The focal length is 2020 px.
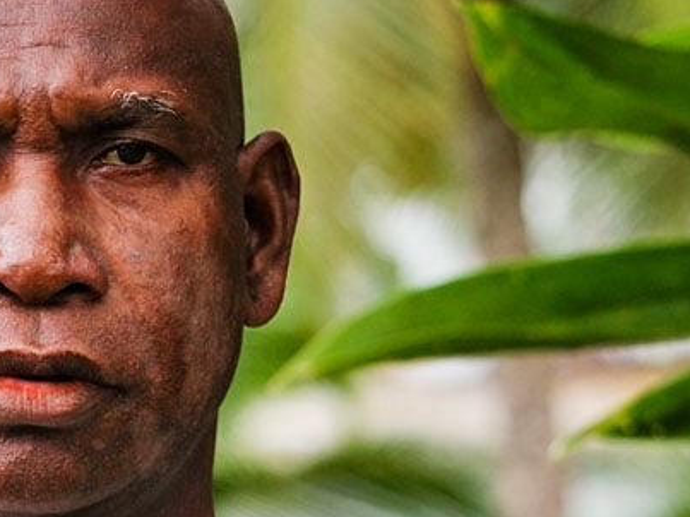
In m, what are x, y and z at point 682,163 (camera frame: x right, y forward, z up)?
(1.18, 7.16, 0.33)

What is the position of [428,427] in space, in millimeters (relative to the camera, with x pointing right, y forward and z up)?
(423, 10235, -852)

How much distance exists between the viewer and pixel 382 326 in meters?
2.35

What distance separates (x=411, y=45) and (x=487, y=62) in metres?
3.99

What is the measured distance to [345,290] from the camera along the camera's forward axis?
634 cm

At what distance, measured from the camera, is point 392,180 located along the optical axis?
6.88m

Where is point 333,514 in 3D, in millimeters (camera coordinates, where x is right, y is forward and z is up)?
(-44, 7447, -945)

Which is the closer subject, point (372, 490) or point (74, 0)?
point (74, 0)

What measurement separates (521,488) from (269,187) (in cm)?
572

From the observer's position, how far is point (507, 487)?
7294mm

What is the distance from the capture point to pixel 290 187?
163 centimetres

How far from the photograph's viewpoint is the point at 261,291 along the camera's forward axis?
1596mm

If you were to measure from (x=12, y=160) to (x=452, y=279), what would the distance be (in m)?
1.01

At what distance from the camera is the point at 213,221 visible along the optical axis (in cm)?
148

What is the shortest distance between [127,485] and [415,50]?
485 centimetres

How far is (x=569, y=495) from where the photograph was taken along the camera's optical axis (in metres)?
7.35

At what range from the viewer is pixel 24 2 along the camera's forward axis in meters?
1.45

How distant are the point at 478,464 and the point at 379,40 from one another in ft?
9.37

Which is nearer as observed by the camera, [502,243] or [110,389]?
[110,389]

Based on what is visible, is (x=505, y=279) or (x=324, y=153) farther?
(x=324, y=153)

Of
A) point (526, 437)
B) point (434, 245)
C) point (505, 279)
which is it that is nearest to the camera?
point (505, 279)

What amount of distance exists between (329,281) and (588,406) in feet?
21.7

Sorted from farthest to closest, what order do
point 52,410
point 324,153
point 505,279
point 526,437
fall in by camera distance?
point 526,437 → point 324,153 → point 505,279 → point 52,410
